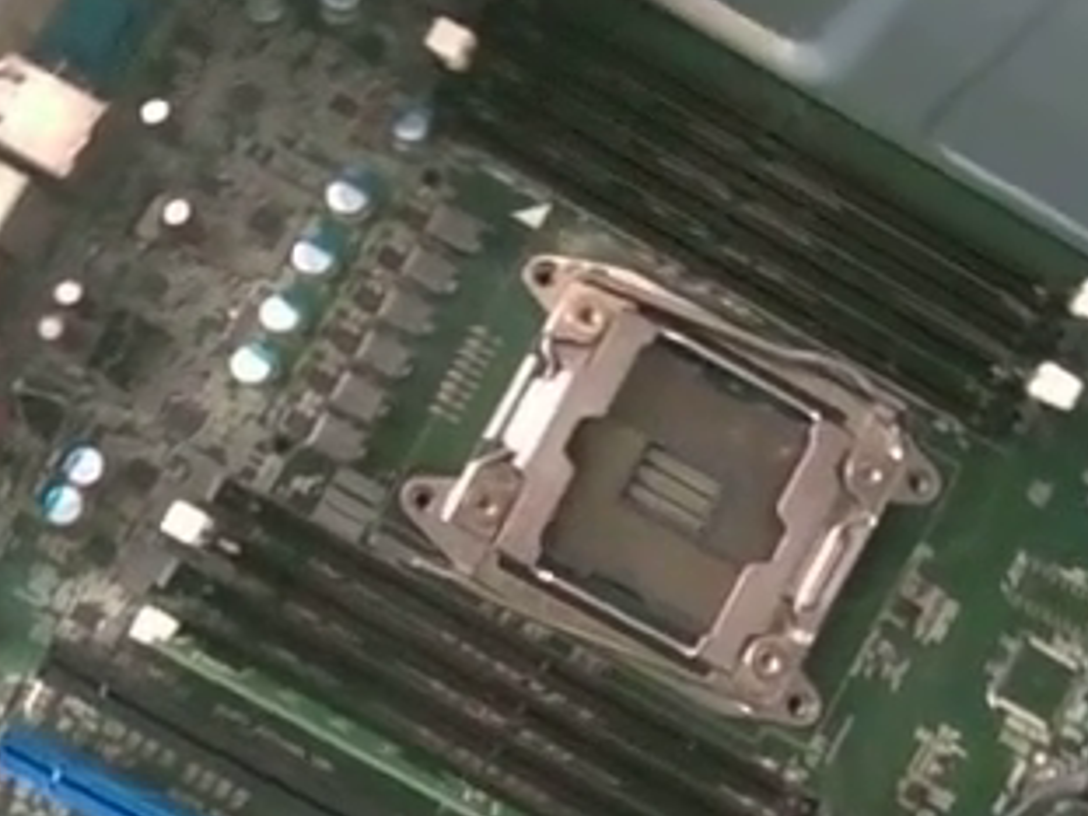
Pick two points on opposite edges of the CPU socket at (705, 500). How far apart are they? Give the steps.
Physical size ≈ 8.3 cm
Opposite edges: (506, 401), (847, 572)
Size in the image = √((847 − 506)² + (572 − 401)²) = 381 px
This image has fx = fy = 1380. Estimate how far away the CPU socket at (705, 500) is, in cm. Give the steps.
Depth = focal length × physical size ÷ size in the image = 1380 × 8.3 ÷ 381 = 30.1 cm
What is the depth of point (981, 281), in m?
0.31
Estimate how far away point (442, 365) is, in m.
0.30
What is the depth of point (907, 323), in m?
0.30
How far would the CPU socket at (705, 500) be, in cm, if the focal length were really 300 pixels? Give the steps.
Depth = focal length × physical size ÷ size in the image = 300 × 8.3 ÷ 381 = 6.5 cm
